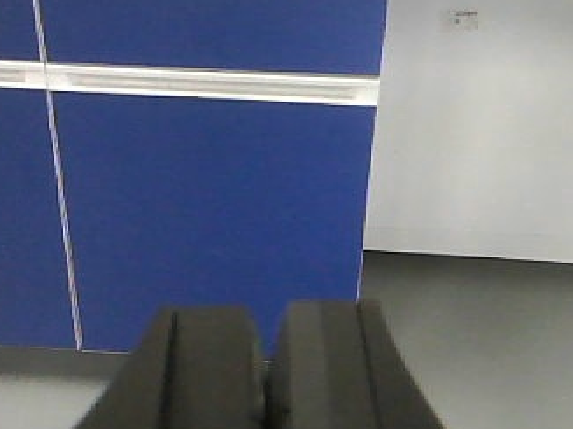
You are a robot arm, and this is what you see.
Quick one: depth of the point at (21, 349)?
A) 1.33 m B) 0.88 m
A
Quick one: depth of the point at (216, 422)?
A) 0.04 m B) 0.09 m
B
Quick one: depth of the point at (561, 237)?
A) 12.16 m B) 1.48 m C) 6.03 m D) 2.99 m
B
